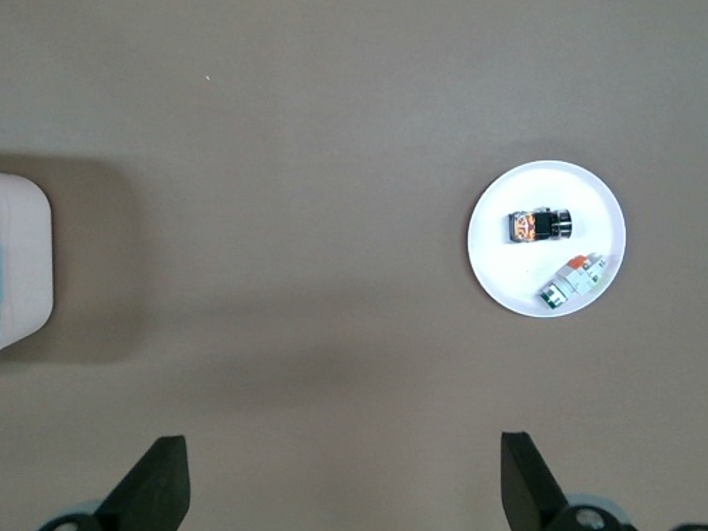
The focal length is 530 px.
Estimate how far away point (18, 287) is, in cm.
56.3
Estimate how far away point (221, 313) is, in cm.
65.2
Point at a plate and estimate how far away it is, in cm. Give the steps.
Location: (511, 272)
Edges: (468, 238), (624, 238)
Span in pixels = 624 − 468 = 156 px
True span ≈ 18.4 cm
Depth = focal length × true span / span in pixels = 530 × 18.4 / 156 = 62.5 cm
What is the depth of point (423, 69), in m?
0.618
